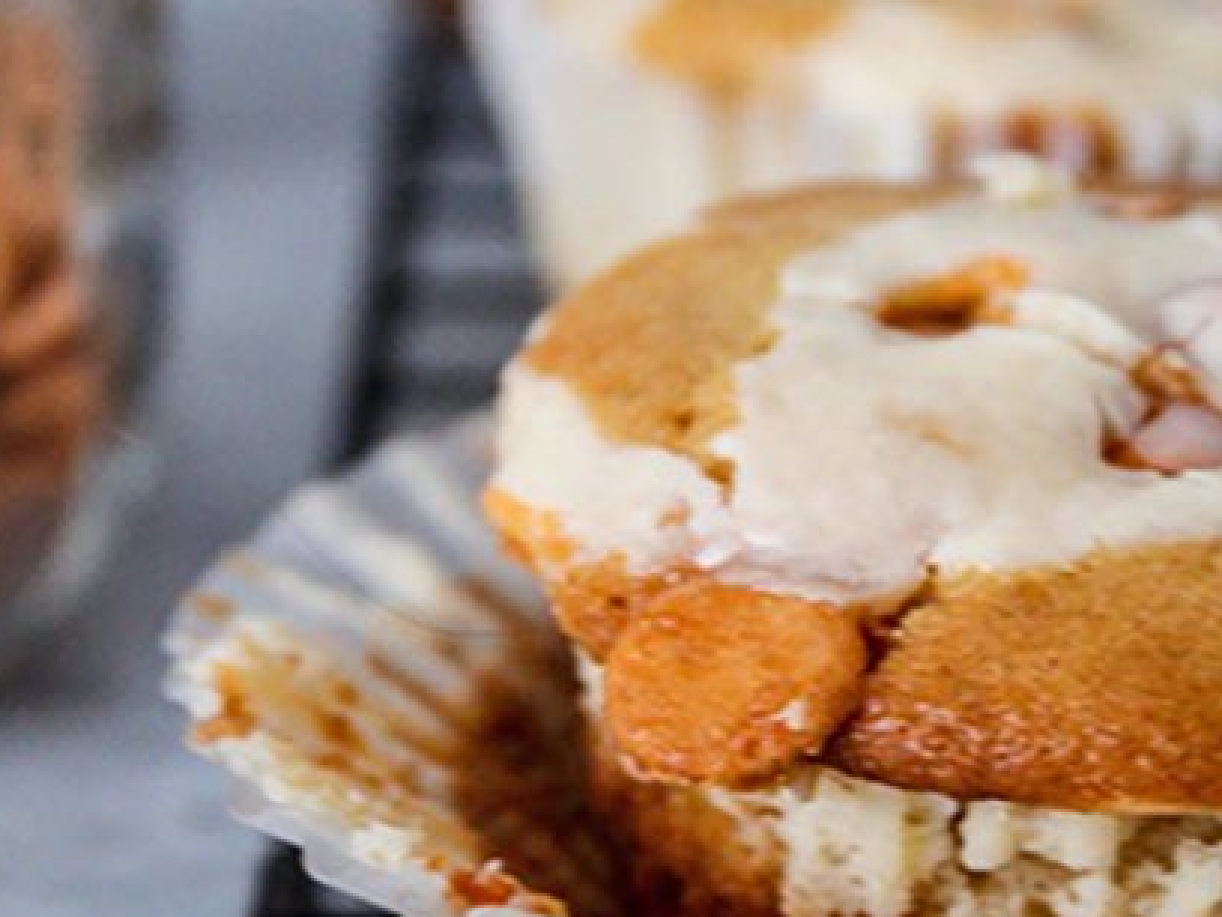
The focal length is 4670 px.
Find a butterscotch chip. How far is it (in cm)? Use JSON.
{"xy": [730, 682], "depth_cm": 23.9}
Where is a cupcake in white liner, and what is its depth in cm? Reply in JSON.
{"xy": [945, 31], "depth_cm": 31.6}
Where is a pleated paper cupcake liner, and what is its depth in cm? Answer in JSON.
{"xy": [703, 153], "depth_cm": 32.5}
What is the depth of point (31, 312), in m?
0.293
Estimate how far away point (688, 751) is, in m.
0.239
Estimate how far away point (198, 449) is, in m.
0.340
